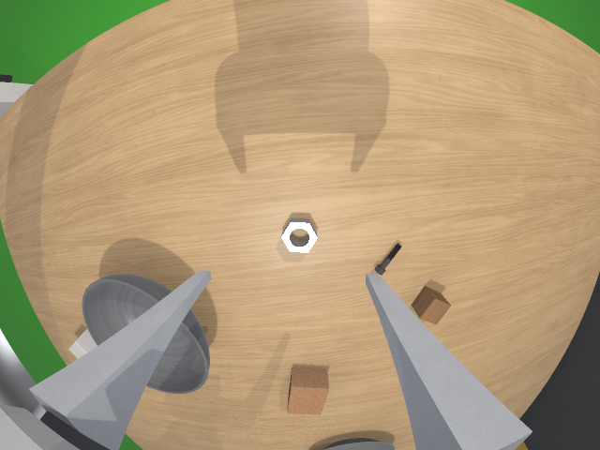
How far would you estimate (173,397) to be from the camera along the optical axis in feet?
0.994

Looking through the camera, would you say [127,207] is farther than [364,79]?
Yes

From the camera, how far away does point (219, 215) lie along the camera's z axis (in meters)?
0.214

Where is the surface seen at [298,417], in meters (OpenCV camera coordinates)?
(-0.002, 0.291, 0.306)

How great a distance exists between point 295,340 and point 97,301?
227mm

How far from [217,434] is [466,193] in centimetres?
53.8

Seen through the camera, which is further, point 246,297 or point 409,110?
point 246,297

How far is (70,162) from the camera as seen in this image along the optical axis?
0.198 m

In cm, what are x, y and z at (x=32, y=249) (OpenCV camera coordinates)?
(-41.6, 3.9, 23.3)

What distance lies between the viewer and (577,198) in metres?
0.200

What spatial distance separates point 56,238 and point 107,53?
239 millimetres

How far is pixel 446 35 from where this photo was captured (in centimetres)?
16.0

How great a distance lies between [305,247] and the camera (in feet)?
0.681

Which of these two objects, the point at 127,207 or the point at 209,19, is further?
the point at 127,207

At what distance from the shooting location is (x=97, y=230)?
22.1 cm

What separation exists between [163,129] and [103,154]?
3.14 inches

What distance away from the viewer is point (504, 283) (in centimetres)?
23.6
